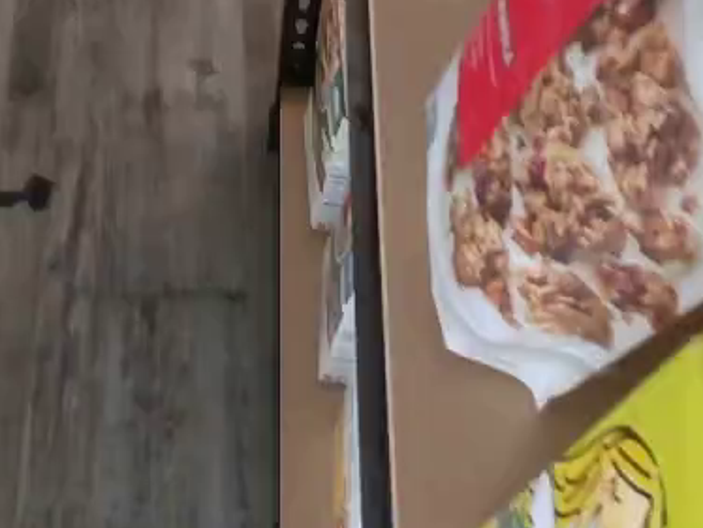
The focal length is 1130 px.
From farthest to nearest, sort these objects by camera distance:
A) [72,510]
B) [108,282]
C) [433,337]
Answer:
1. [108,282]
2. [72,510]
3. [433,337]

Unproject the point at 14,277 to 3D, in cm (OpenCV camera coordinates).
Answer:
(-32.7, 1.2, 113.0)

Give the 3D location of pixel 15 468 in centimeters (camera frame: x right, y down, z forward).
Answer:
(-29.9, 18.3, 104.4)

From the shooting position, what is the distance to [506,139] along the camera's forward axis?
30.2cm

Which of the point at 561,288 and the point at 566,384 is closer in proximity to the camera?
the point at 561,288

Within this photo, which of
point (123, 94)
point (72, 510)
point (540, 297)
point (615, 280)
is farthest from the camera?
point (123, 94)

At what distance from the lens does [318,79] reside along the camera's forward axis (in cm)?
103.4

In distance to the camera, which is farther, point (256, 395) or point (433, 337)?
point (256, 395)

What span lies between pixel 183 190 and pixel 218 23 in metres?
0.23

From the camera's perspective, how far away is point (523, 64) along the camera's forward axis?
0.29 metres

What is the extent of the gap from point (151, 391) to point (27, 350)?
123 millimetres

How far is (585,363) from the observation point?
31.4 cm

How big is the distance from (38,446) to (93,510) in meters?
0.08

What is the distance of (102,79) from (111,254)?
215 millimetres

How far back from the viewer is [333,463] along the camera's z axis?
989 mm

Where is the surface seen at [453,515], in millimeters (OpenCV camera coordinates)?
(30, 73, 327)

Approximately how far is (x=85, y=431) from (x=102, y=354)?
0.08m

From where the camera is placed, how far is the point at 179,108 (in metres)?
1.24

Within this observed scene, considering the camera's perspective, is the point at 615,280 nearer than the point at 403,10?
Yes

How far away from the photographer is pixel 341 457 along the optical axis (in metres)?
0.92

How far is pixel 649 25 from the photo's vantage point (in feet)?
0.80

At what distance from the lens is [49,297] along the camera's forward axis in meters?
1.12
